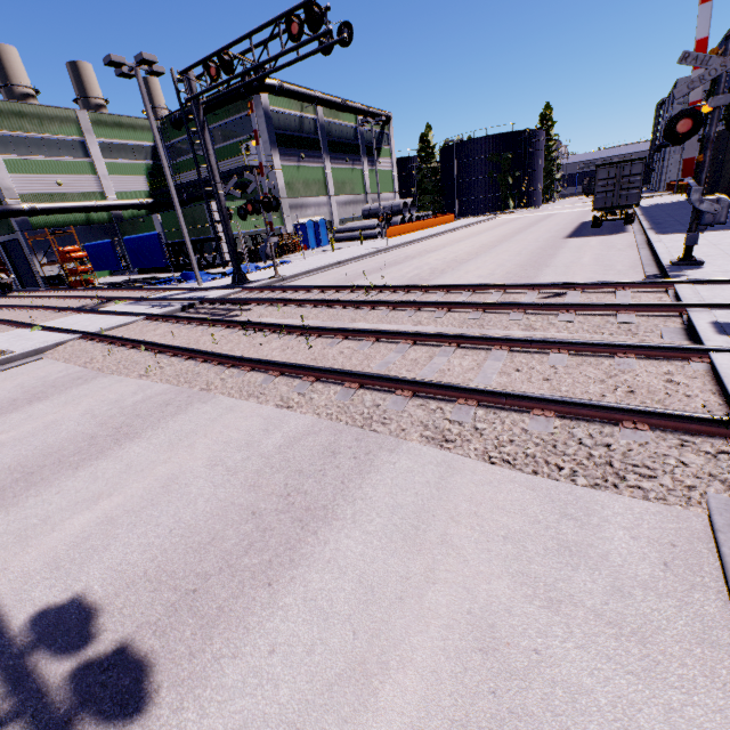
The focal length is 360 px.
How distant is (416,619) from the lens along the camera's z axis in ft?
8.47

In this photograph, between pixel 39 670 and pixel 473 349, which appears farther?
pixel 473 349

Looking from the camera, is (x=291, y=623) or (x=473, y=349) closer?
(x=291, y=623)

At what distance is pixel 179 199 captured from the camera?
39.7m

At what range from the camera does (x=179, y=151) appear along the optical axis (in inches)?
1602

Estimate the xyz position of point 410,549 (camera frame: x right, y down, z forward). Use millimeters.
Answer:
(386, 1577, 3125)

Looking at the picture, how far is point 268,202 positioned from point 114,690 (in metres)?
17.9

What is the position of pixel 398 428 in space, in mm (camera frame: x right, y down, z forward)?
(445, 838, 4832)

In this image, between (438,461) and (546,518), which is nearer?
(546,518)

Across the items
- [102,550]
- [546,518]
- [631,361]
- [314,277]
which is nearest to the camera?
[546,518]

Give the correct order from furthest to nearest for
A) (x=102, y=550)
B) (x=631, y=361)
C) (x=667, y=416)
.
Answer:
1. (x=631, y=361)
2. (x=667, y=416)
3. (x=102, y=550)

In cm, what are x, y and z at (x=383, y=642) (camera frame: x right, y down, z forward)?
(13, 188, 247)

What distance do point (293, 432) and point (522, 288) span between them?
26.5 ft

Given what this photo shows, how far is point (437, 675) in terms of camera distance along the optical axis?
2260mm

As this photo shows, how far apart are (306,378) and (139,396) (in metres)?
3.43

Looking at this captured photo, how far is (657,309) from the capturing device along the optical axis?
7.17 meters

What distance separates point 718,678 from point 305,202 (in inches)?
1654

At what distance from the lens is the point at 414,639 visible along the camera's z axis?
247cm

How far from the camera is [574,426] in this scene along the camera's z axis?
13.8 ft

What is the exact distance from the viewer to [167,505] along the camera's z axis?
4.04 metres

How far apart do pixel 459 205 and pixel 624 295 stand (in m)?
66.5

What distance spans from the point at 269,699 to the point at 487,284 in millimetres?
10431

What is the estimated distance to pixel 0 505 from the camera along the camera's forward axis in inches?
174
